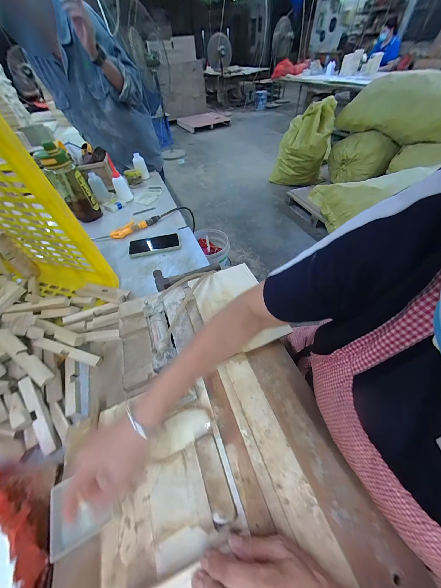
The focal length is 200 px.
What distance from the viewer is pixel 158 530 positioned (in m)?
0.251

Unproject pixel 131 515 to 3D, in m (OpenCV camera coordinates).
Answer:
(-0.119, 0.296, 0.263)

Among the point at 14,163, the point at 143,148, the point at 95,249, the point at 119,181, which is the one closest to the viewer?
the point at 14,163

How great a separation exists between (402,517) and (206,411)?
0.793ft

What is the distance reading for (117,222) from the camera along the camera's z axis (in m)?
0.801

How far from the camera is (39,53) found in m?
0.786

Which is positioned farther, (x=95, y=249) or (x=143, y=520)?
(x=95, y=249)

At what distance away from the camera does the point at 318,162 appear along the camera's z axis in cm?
208.2

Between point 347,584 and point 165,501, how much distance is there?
226mm

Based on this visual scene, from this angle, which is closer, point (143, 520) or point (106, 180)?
point (143, 520)

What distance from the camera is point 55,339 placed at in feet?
1.383

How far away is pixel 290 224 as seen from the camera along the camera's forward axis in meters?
1.794

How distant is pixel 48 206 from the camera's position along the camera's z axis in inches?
14.97

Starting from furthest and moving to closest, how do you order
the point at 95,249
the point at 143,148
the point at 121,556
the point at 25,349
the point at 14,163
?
the point at 143,148, the point at 95,249, the point at 25,349, the point at 14,163, the point at 121,556

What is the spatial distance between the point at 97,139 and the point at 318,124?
6.050 ft

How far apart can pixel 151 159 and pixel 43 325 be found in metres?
1.111

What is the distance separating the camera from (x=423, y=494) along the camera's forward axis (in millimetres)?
160

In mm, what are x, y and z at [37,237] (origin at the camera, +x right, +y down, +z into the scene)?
(-441, -137, 474)

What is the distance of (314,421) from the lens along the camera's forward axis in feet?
1.096

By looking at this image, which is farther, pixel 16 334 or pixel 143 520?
pixel 16 334

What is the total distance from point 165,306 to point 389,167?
2.500 m

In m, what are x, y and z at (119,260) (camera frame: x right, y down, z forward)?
(-0.328, -0.109, 0.635)

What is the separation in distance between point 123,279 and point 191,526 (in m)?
0.546
